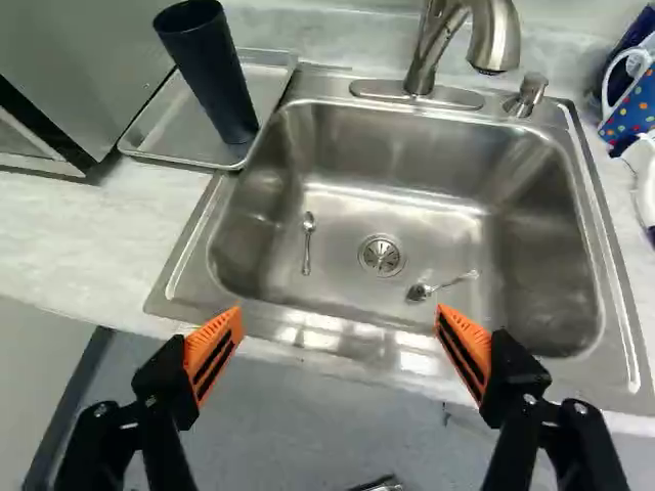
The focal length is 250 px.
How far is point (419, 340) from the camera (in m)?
0.299
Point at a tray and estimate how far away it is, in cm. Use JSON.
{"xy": [189, 117], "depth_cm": 47.1}
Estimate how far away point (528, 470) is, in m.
0.079
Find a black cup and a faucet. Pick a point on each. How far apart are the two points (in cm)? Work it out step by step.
Black cup: pixel (210, 77), depth ≈ 32.8 cm
Faucet: pixel (435, 46), depth ≈ 36.6 cm
Gap in the image plane ≈ 33.0 cm
Depth gap = 36.6 - 32.8 = 3.8 cm
Total distance = √(gap in the image plane² + depth gap²) = √(33.0² + 3.8²) = 33.2 cm
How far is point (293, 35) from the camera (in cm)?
49.6
